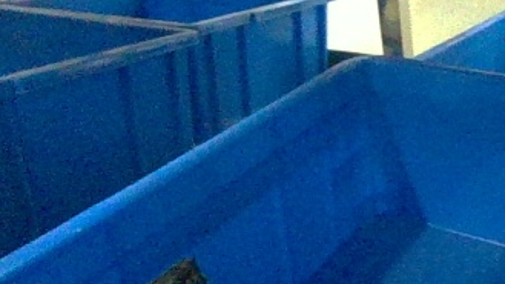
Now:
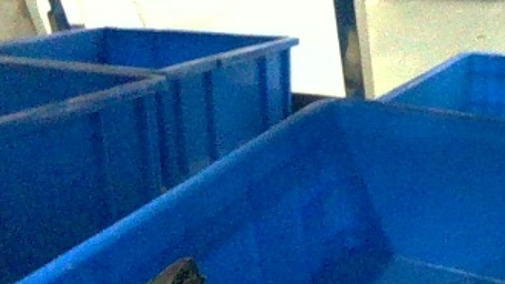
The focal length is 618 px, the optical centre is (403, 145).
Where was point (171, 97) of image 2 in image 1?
[203, 52]
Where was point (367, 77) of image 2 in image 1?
[406, 35]
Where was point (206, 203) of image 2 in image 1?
[228, 165]
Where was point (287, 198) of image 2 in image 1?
[316, 161]
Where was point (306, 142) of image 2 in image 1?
[336, 102]
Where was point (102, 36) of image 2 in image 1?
out of view
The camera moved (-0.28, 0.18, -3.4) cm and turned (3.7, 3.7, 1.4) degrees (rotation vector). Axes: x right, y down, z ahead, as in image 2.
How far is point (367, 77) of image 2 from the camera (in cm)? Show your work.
Match in image 1: (406, 35)
Lens distortion: small
Corrected for the turn = (406, 35) rotated by (-3.7, -3.7, -1.4) degrees = (364, 76)
Disparity in x = 364 - 367 = -3 px, too small to triangulate
Estimated depth: about 106.1 cm
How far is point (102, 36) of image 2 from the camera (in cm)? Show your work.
Match in image 1: out of view, so can't triangulate
Estimated depth: about 124.3 cm
